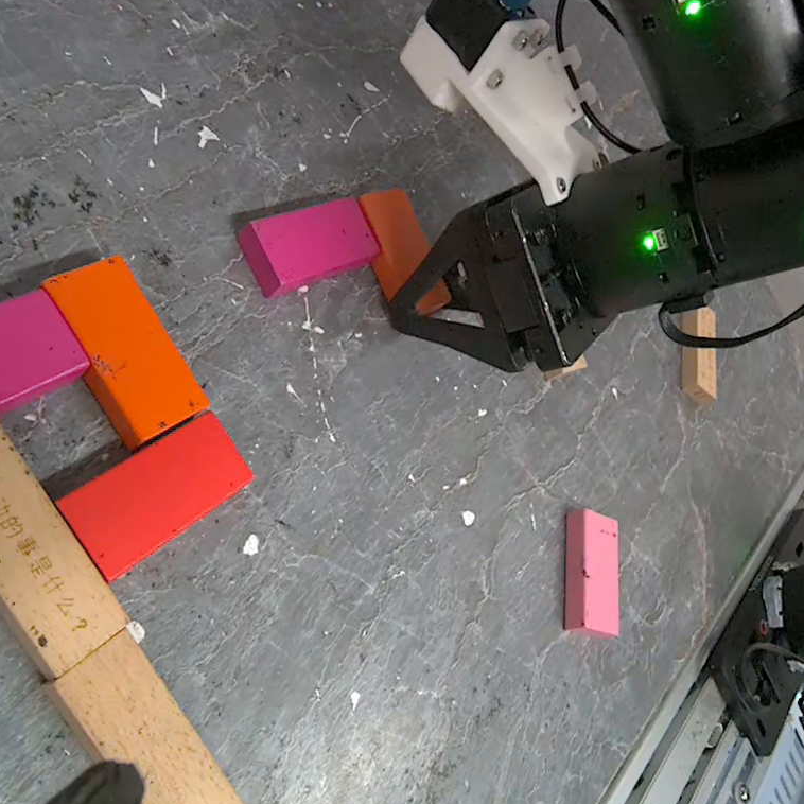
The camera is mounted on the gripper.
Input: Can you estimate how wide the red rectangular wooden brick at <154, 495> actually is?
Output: About 29 millimeters
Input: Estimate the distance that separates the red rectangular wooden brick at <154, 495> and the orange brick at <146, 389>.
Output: About 35 millimeters
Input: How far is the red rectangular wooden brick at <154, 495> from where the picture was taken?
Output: About 238 millimeters
